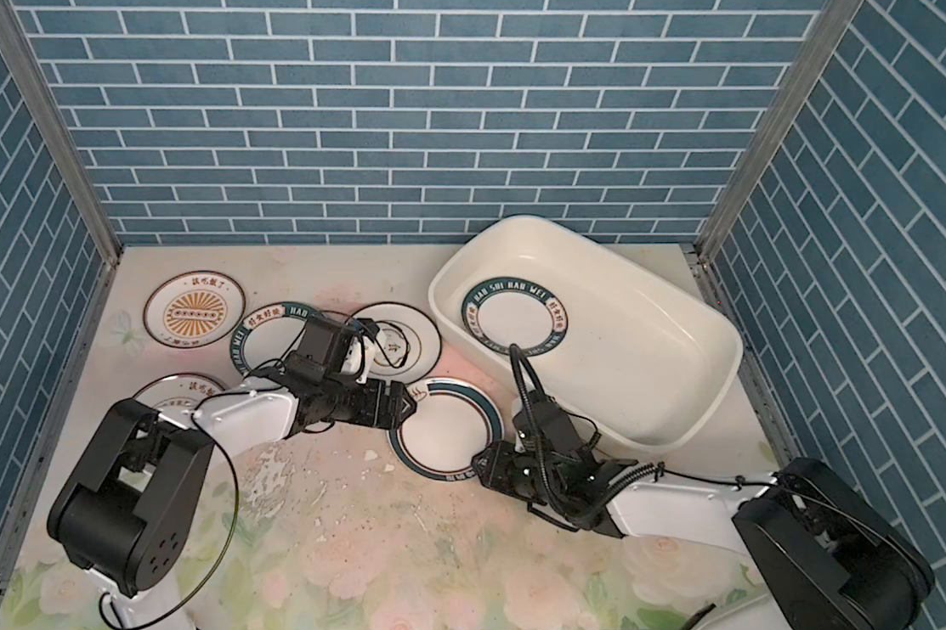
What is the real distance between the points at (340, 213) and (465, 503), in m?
0.592
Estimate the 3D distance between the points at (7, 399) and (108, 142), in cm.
45.9
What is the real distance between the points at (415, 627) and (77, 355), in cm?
75.3
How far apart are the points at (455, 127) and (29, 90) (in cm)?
68.1
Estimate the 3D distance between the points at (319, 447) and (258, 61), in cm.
60.4
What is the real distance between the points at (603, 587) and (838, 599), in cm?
43.1
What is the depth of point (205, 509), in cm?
89.9
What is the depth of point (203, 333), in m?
1.094
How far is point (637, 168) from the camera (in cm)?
114.0
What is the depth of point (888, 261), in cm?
82.8
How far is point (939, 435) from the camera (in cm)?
75.3
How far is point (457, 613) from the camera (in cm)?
81.4
